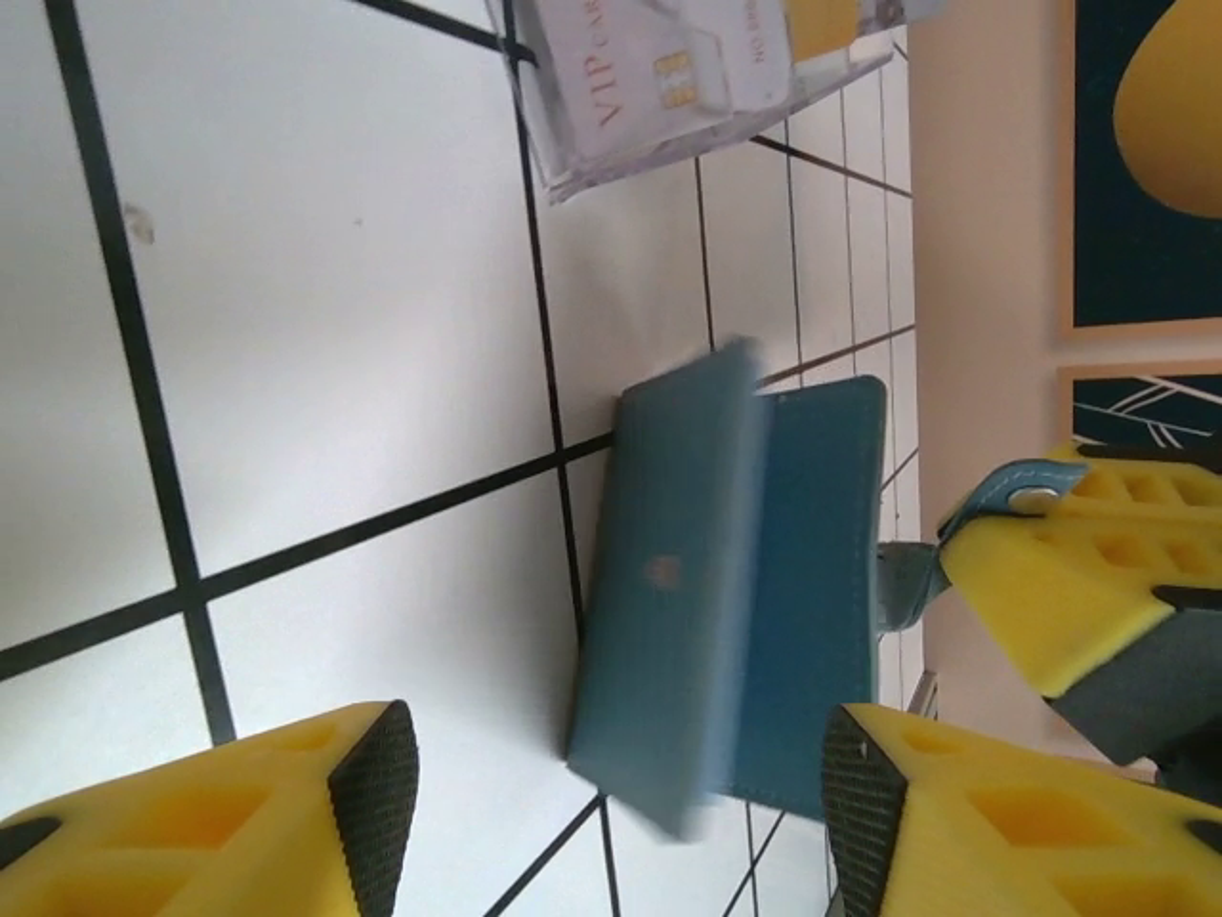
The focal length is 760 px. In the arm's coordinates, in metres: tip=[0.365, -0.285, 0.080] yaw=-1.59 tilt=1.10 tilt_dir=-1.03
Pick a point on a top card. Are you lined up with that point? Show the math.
Top card: pixel (669, 79)
Spot straight below the gripper: (275, 669)
Offset right in the picture ≈ 0.076 m
Offset up in the picture ≈ 0.128 m
Picture right, in the arm's axes = (cos(yaw), sin(yaw)) = (cos(-1.59), sin(-1.59)) = (-0.019, -1.000)
Picture up, in the arm's axes = (-sin(yaw), cos(yaw)) = (1.000, -0.019)
Move = offset right × picture right + offset up × picture up = 0.076 × (-0.019, -1.000) + 0.128 × (1.000, -0.019) = (0.127, -0.078) m
Goal = tip + move = (0.365, -0.285) + (0.127, -0.078) = (0.492, -0.363) m
Distance to move = √(0.127² + (-0.078)²) = 0.149 m
Lined up (within 0.02 m)? 0.149 ≥ 0.02, so no
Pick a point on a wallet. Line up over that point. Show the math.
Wallet: pixel (707, 595)
Spot straight below the gripper: (275, 669)
Offset right in the picture ≈ 0.061 m
Offset up in the picture ≈ 0.009 m
Picture right, in the arm's axes = (cos(yaw), sin(yaw)) = (cos(-1.59), sin(-1.59)) = (-0.019, -1.000)
Picture up, in the arm's axes = (-sin(yaw), cos(yaw)) = (1.000, -0.019)
Move = offset right × picture right + offset up × picture up = 0.061 × (-0.019, -1.000) + 0.009 × (1.000, -0.019) = (0.008, -0.061) m
Goal = tip + move = (0.365, -0.285) + (0.008, -0.061) = (0.373, -0.346) m
Distance to move = √(0.008² + (-0.061)²) = 0.062 m
Lined up before moving (within 0.02 m)? 0.062 ≥ 0.02, so no
